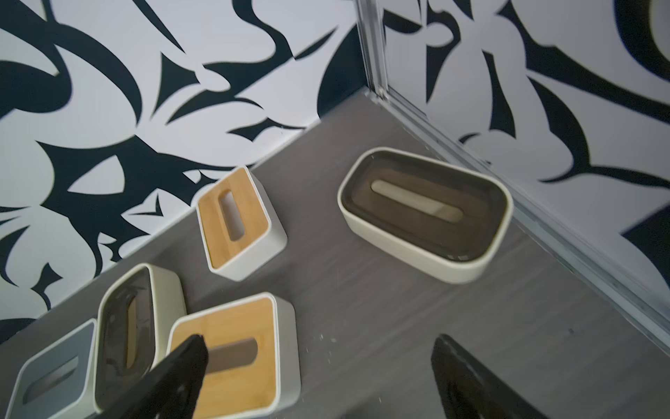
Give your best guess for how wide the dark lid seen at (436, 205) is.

4.3 in

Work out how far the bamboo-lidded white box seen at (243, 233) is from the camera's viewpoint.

15.4 in

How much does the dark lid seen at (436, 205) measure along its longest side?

7.3 in

